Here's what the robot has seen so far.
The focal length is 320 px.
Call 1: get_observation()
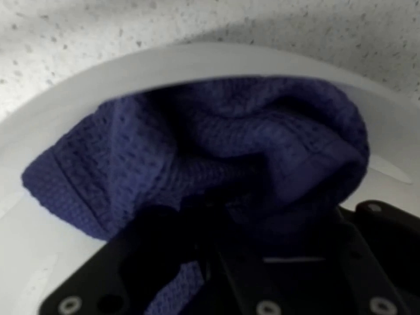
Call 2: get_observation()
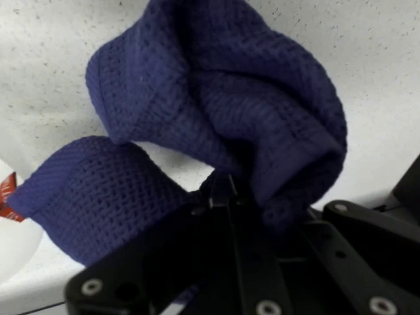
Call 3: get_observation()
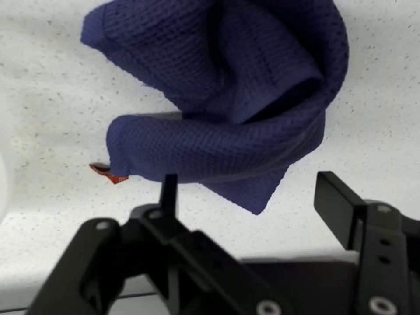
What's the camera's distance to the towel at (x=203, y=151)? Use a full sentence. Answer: The towel at (x=203, y=151) appears at a camera distance of 7.6 inches.
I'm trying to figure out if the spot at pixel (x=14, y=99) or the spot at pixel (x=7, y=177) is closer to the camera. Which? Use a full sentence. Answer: Weighing the spot at pixel (x=14, y=99) against the spot at pixel (x=7, y=177) for camera distance, the nearer is the spot at pixel (x=7, y=177).
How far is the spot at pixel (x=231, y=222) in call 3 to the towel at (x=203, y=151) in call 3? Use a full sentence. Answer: Measured in 3D, the distance from the spot at pixel (x=231, y=222) in call 3 to the towel at (x=203, y=151) in call 3 is 8.8 inches.
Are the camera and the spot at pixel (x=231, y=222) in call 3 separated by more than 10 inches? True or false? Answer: True.
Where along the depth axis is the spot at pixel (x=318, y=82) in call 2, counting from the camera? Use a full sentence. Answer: Relative to the camera, the spot at pixel (x=318, y=82) in call 2 sits at a depth of 4.6 inches.
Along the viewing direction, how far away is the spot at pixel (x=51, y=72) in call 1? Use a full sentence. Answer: The spot at pixel (x=51, y=72) in call 1 appears at a camera distance of 5.5 inches.
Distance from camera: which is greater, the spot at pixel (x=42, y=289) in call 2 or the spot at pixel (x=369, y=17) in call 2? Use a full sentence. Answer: Ranking the spot at pixel (x=42, y=289) in call 2 and the spot at pixel (x=369, y=17) in call 2 by depth, the farther comes out as the spot at pixel (x=42, y=289) in call 2.
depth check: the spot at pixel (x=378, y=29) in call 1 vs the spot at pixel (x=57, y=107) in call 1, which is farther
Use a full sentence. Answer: Comparing how far the spot at pixel (x=378, y=29) in call 1 and the spot at pixel (x=57, y=107) in call 1 are from the camera, the farther is the spot at pixel (x=378, y=29) in call 1.
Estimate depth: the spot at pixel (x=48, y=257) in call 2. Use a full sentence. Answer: The spot at pixel (x=48, y=257) in call 2 appears at a camera distance of 14.6 inches.
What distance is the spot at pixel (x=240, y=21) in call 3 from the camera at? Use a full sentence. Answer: The scene depth at the spot at pixel (x=240, y=21) in call 3 is 7.4 inches.
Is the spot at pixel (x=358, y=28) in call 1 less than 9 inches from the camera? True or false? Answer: True.
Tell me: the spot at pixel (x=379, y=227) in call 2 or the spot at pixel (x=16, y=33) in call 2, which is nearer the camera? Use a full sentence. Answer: When the spot at pixel (x=379, y=227) in call 2 and the spot at pixel (x=16, y=33) in call 2 are compared by distance to the camera, the closer is the spot at pixel (x=379, y=227) in call 2.
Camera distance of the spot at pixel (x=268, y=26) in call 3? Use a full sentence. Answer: The spot at pixel (x=268, y=26) in call 3 appears at a camera distance of 7.1 inches.
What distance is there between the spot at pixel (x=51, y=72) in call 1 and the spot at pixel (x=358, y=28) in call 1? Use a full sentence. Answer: Measured point to point, the spot at pixel (x=51, y=72) in call 1 and the spot at pixel (x=358, y=28) in call 1 are 6.0 inches apart.
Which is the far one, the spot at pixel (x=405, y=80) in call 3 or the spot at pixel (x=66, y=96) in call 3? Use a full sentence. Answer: Comparing the spot at pixel (x=66, y=96) in call 3 and the spot at pixel (x=405, y=80) in call 3, the more distant object is the spot at pixel (x=405, y=80) in call 3.
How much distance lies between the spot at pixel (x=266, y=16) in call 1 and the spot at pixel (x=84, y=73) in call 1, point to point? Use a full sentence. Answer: From the spot at pixel (x=266, y=16) in call 1 to the spot at pixel (x=84, y=73) in call 1 it is 3.5 inches.
